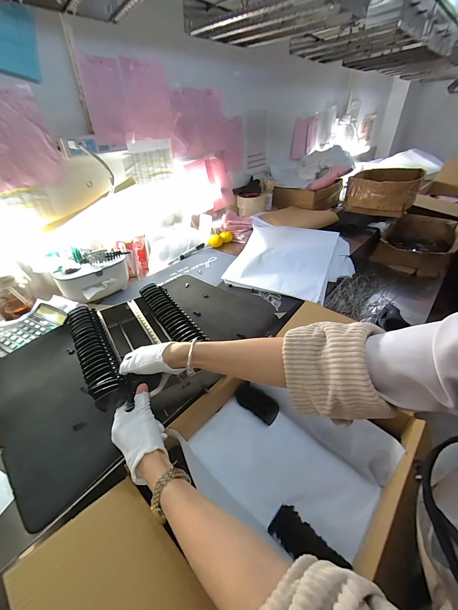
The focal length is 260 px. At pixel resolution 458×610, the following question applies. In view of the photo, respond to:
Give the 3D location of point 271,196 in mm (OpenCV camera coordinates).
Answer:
(213, -566, 1325)

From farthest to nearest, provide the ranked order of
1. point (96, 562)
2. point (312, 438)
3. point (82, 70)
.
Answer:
1. point (82, 70)
2. point (312, 438)
3. point (96, 562)

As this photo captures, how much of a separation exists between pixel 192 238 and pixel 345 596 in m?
1.079

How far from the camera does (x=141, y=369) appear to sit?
410 mm

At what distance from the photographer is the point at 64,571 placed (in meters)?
0.290

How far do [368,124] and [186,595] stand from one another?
2.969m

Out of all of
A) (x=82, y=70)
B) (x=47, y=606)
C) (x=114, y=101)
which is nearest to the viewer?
(x=47, y=606)

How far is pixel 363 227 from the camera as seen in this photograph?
1.233 m

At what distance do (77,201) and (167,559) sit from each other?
86.9 cm

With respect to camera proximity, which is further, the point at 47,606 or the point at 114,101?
the point at 114,101

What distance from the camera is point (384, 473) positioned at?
18.52 inches

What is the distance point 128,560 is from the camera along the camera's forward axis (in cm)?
31.3

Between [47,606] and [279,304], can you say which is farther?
[279,304]

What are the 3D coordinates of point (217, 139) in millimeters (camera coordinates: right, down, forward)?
(-54, -696, 1050)

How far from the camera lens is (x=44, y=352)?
572mm

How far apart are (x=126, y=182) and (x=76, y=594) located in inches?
32.80

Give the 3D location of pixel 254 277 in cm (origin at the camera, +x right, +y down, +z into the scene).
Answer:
(7.8, -9.4, 83.1)

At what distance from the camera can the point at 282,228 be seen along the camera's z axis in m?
1.024

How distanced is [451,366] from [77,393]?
0.573m

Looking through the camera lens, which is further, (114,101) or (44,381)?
(114,101)

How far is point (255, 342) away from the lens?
1.282 ft

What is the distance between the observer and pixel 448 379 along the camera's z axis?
245 millimetres

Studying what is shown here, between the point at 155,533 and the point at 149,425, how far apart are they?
13.3 cm
